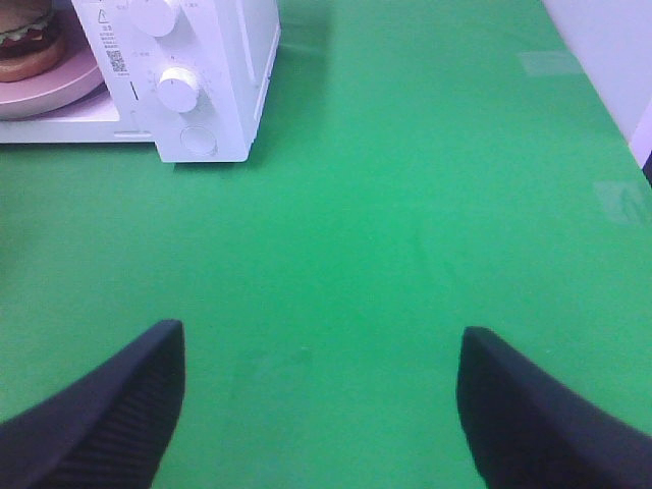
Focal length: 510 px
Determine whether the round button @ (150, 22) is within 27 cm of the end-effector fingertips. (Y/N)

N

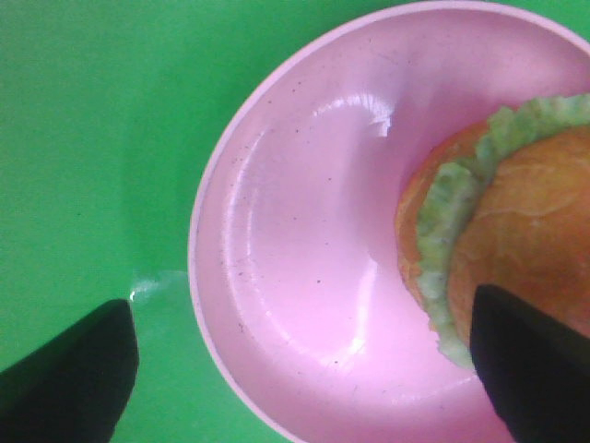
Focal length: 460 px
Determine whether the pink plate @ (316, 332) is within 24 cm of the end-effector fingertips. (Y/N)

Y

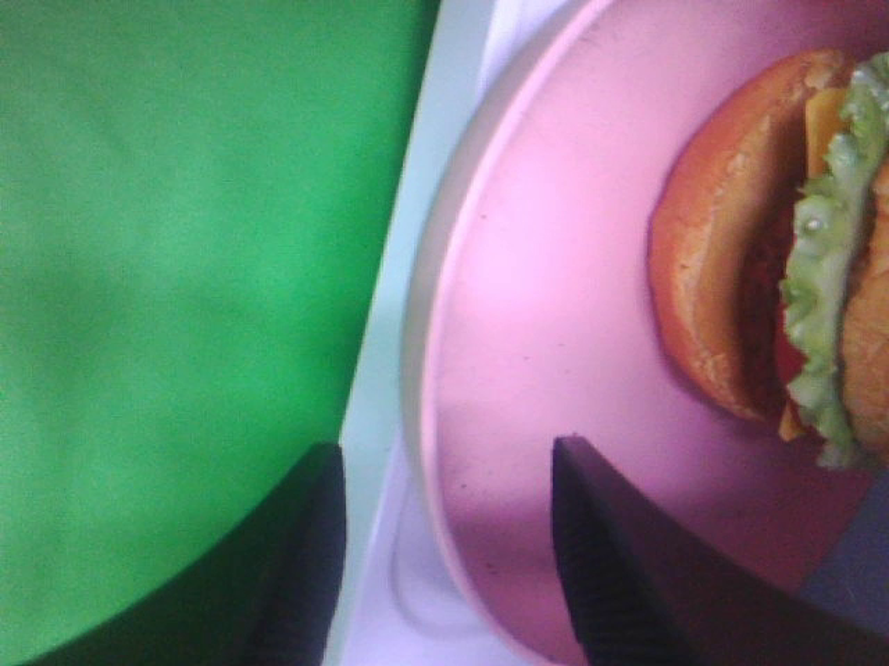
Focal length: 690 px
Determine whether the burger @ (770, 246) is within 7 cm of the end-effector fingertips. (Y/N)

N

